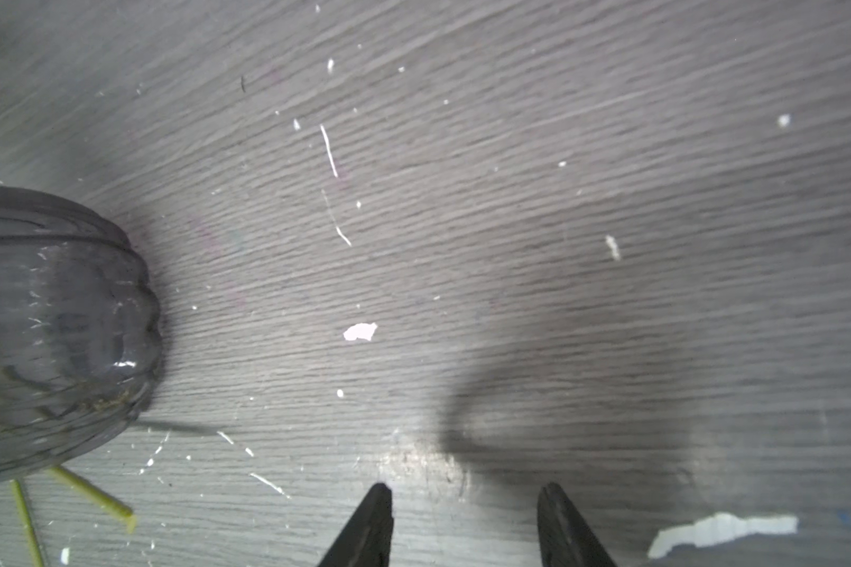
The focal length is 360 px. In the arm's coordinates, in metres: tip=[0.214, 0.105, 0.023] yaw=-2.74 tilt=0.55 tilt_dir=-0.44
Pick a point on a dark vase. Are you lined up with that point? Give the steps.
Dark vase: at (72, 345)
Going straight down, the gripper lands at: (484, 472)
Gap right in the image: about -0.142 m
Gap up in the image: about 0.032 m
Image right, in the arm's axes = (cos(yaw), sin(yaw)) = (cos(-2.74), sin(-2.74)) = (-0.920, -0.391)
Image up, in the arm's axes = (-sin(yaw), cos(yaw)) = (0.391, -0.920)
Move = gap right * image right + gap up * image up = -0.142 * (-0.920, -0.391) + 0.032 * (0.391, -0.920) = (0.143, 0.026) m
New position = tip + move = (0.214, 0.105) + (0.143, 0.026) = (0.357, 0.131) m
Distance to move = sqrt(0.143^2 + 0.026^2) = 0.145 m
Lined up (within 0.02 m)? 0.145 >= 0.02, so no
